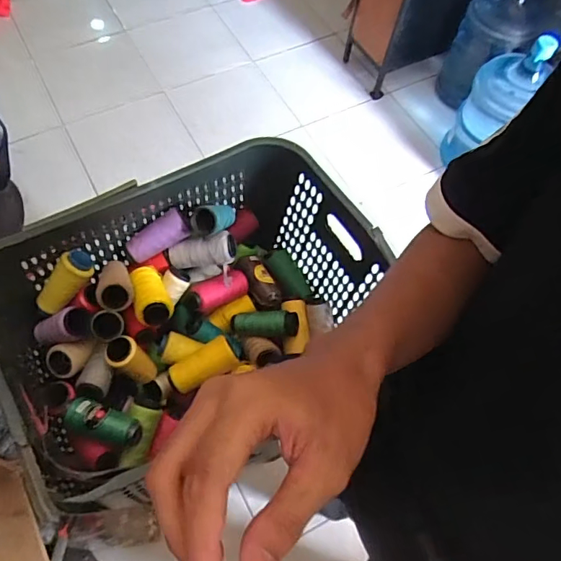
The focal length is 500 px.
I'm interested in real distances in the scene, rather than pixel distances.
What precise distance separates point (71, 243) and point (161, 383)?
0.914ft

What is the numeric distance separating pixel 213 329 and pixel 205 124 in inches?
46.96

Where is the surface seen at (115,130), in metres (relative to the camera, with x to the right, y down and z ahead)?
(-0.604, -0.548, 1.781)

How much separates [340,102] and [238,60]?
1.512 ft

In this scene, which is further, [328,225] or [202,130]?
[202,130]

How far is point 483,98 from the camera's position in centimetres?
159.8

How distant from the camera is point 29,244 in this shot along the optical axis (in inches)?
27.55

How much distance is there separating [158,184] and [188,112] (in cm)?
117.8

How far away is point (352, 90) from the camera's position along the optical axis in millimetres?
1992

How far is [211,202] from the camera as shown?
874 mm

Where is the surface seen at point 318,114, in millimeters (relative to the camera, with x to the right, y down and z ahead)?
(144, -641, 1928)

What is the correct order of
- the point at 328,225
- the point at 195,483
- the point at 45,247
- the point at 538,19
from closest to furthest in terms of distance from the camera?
the point at 195,483, the point at 45,247, the point at 328,225, the point at 538,19

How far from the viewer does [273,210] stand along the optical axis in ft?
3.168

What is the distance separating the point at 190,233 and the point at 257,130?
113.9cm

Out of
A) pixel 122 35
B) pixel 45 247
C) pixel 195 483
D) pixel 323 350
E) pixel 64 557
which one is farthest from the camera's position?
pixel 122 35

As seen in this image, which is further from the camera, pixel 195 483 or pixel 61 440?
pixel 61 440

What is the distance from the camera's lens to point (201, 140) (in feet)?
5.943

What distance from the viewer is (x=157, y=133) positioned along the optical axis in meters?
1.803

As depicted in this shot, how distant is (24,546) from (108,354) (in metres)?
0.461

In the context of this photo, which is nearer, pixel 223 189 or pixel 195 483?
pixel 195 483

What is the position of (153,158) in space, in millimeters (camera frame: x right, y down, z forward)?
(-455, -434, 1751)

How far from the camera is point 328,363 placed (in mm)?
260

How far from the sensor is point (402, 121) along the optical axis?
1.938 metres
